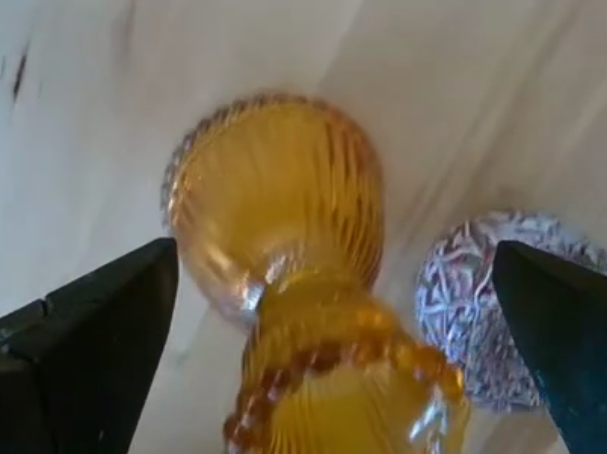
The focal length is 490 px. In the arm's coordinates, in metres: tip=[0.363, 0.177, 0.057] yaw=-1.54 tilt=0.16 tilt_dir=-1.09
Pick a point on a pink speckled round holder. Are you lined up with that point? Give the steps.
Pink speckled round holder: pixel (458, 303)
Spot straight below the gripper: (340, 272)
Error right in the picture ≈ 0.040 m
Error up in the picture ≈ -0.023 m
Picture right, in the arm's axes = (cos(yaw), sin(yaw)) = (cos(-1.54), sin(-1.54)) = (0.031, -1.000)
Picture up, in the arm's axes = (-sin(yaw), cos(yaw)) = (1.000, 0.031)
Move = error right * picture right + error up * picture up = 0.040 * (0.031, -1.000) + (-0.023) * (1.000, 0.031) = (-0.022, -0.041) m
Goal = tip + move = (0.363, 0.177) + (-0.022, -0.041) = (0.341, 0.136) m
Length of the move = sqrt((-0.022)^2 + (-0.041)^2) = 0.047 m
Lined up (within 0.02 m)? 0.047 >= 0.02, so no
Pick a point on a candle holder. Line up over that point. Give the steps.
Candle holder: pixel (272, 181)
Spot straight below the gripper: (340, 272)
Error right in the picture ≈ -0.013 m
Error up in the picture ≈ 0.015 m
Picture right, in the arm's axes = (cos(yaw), sin(yaw)) = (cos(-1.54), sin(-1.54)) = (0.031, -1.000)
Picture up, in the arm's axes = (-sin(yaw), cos(yaw)) = (1.000, 0.031)
Move = error right * picture right + error up * picture up = -0.013 * (0.031, -1.000) + 0.015 * (1.000, 0.031) = (0.015, 0.013) m
Goal = tip + move = (0.363, 0.177) + (0.015, 0.013) = (0.378, 0.190) m
Length of the move = sqrt(0.015^2 + 0.013^2) = 0.01985 m
Lined up to begin with (within 0.02 m)? 0.01985 < 0.02, so yes
